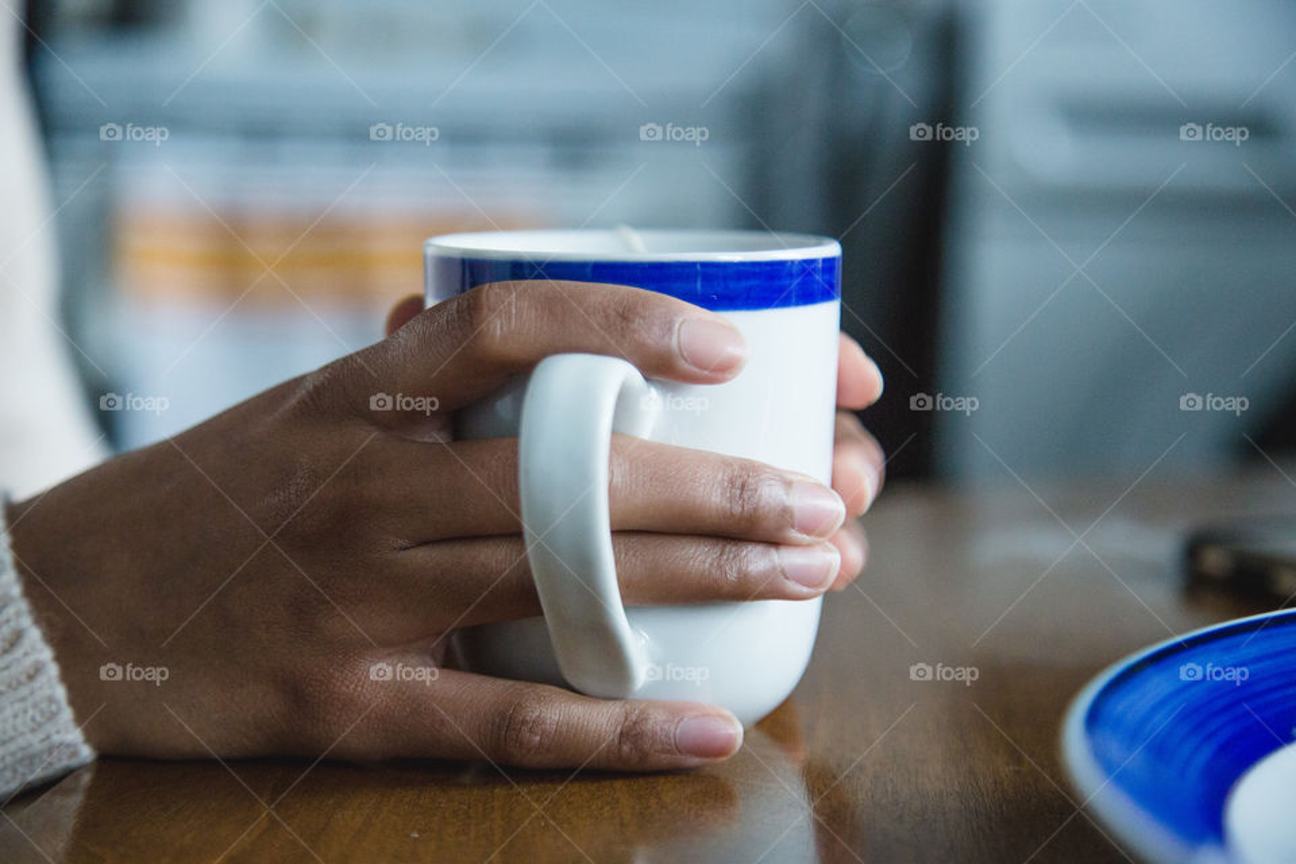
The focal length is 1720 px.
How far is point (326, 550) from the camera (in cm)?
34.1
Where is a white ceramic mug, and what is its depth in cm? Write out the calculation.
Location: (655, 412)
Edge pixels: (631, 695), (675, 234)
Apparent size = sqrt((675 - 631)^2 + (695 - 234)^2) = 463 px
True size: about 8.7 cm
Distance from the camera = focal length * true size / apparent size = 1720 * 8.7 / 463 = 32.3 cm
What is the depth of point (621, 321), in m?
0.31
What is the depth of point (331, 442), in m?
0.34
